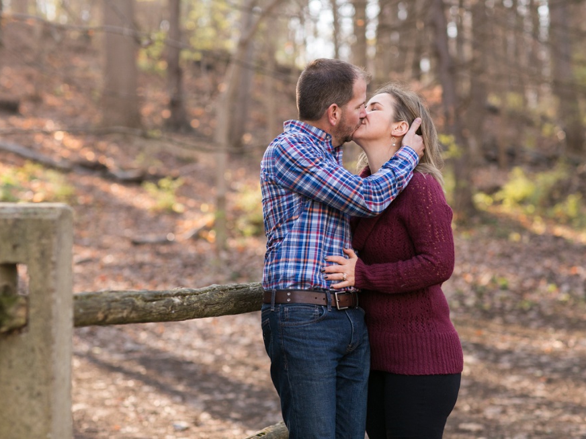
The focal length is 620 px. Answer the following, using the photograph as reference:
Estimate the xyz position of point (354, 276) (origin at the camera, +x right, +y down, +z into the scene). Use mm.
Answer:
(270, 253, 2726)

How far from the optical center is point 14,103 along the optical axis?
65.3 ft

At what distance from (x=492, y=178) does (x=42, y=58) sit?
16.6 meters

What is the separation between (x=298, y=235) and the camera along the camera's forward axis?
269cm

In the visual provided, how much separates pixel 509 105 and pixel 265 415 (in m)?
28.7

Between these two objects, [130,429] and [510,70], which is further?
[510,70]

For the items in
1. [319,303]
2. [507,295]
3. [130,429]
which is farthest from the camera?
[507,295]

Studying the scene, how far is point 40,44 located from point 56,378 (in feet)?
76.6

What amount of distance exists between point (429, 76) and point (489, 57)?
152 inches

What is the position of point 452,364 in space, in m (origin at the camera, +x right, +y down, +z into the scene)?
(0.71, 0.64, 2.75)

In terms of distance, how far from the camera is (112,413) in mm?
5654

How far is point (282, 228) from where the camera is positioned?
2729 mm

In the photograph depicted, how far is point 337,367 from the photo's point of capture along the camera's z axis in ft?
9.00

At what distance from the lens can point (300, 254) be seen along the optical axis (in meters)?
2.67

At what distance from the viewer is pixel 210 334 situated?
839cm

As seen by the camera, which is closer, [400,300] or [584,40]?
[400,300]

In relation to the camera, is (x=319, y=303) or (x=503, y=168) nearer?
(x=319, y=303)

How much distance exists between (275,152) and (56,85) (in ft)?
78.4

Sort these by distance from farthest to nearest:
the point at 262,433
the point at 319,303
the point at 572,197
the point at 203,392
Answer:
1. the point at 572,197
2. the point at 203,392
3. the point at 262,433
4. the point at 319,303

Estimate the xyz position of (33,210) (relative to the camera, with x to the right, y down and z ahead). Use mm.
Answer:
(-830, -29, 1987)

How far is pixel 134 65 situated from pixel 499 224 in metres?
12.5

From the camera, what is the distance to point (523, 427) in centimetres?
551

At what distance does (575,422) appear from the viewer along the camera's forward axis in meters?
5.56
